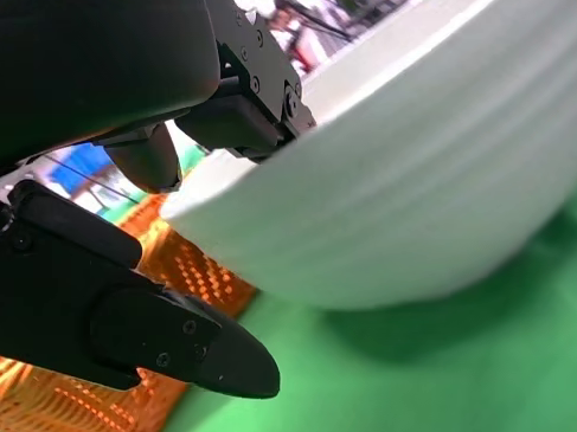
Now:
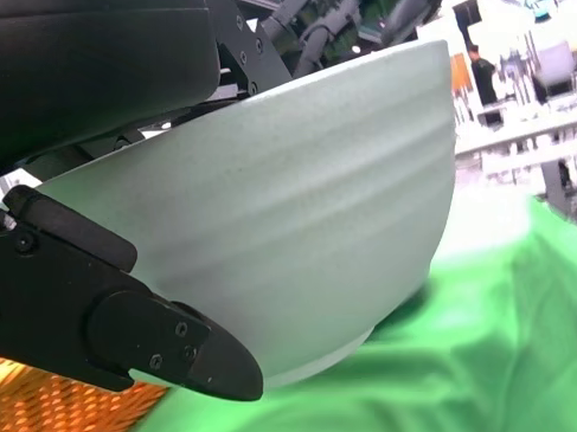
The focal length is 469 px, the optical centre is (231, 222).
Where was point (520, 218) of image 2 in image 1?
out of view
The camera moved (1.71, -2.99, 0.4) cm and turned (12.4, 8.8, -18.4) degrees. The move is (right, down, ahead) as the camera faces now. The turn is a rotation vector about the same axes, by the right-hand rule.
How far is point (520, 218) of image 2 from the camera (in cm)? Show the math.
Same point in image 1: out of view, so can't triangulate
Depth by eye ≈ 47.5 cm
